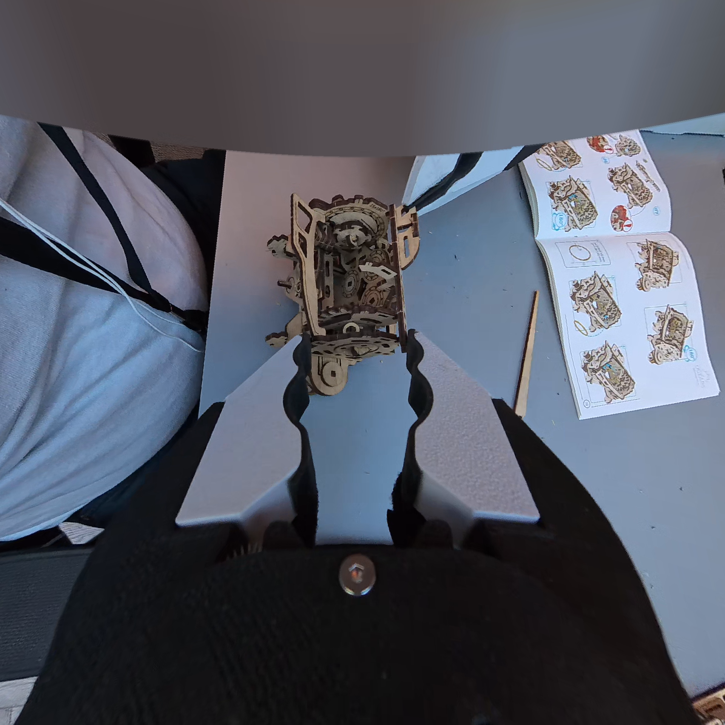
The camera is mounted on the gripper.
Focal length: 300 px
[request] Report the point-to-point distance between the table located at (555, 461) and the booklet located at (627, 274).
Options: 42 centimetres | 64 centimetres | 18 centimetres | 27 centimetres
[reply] 27 centimetres
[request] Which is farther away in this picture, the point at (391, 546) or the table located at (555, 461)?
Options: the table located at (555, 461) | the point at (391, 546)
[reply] the point at (391, 546)
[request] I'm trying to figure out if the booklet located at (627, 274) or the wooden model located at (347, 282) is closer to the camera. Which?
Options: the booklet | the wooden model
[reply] the wooden model
